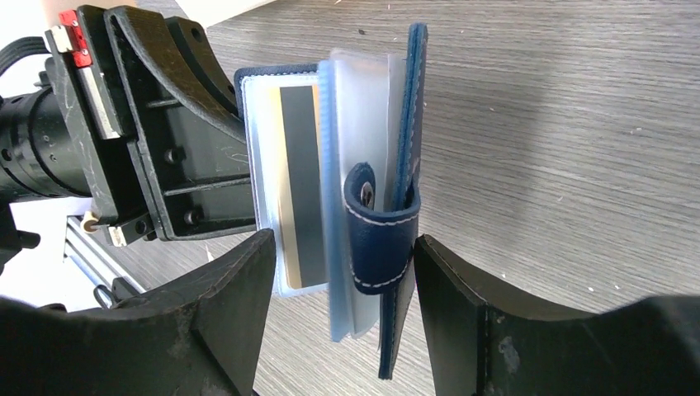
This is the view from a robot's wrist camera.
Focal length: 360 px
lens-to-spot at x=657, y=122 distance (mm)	175
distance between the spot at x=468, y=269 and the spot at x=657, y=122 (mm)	151
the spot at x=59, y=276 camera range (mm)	641
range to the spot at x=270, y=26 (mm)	324
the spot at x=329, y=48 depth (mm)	287
